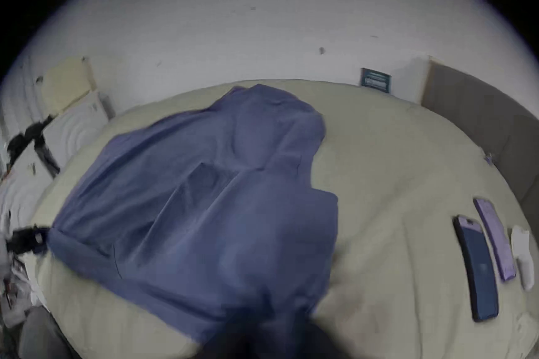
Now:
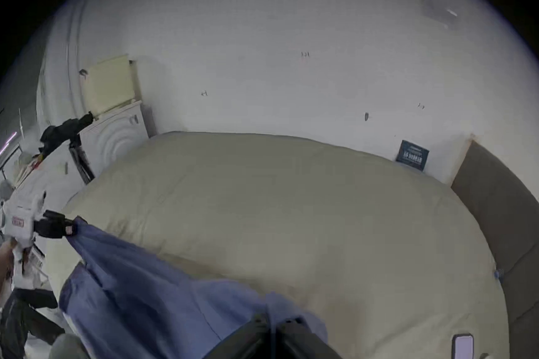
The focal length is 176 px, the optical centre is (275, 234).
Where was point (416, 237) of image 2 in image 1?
[394, 120]
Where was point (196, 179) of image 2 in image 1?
[158, 118]
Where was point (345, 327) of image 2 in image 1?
[348, 168]
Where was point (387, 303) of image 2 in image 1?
[386, 153]
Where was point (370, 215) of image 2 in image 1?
[341, 105]
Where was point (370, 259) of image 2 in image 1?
[351, 125]
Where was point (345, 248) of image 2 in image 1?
[322, 119]
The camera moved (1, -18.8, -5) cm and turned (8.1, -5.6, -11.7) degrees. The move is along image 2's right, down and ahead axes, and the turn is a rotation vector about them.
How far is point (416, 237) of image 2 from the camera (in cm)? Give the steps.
In image 1: (394, 120)
Lens distortion: too large to triangulate
Estimated depth ~ 37.6 cm
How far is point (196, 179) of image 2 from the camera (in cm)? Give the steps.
In image 1: (158, 118)
Lens distortion: too large to triangulate
Estimated depth ~ 54.4 cm
